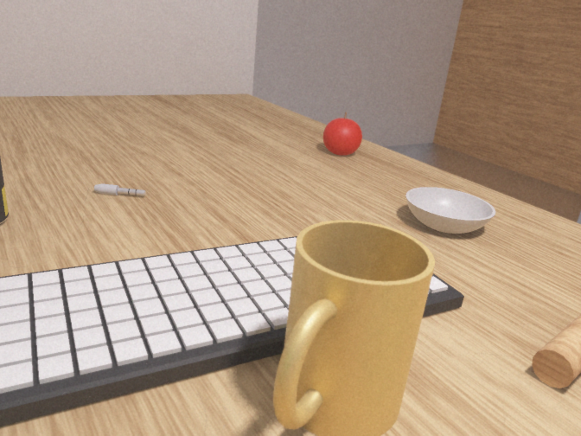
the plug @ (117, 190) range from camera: 0.521 metres.
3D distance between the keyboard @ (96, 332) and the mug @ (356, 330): 0.158 metres.
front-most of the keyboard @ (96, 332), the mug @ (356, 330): The mug.
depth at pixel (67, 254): 0.400 metres.
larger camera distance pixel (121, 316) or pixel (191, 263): Pixel (191, 263).
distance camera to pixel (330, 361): 0.235 metres.
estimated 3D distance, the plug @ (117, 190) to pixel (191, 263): 0.192 metres.
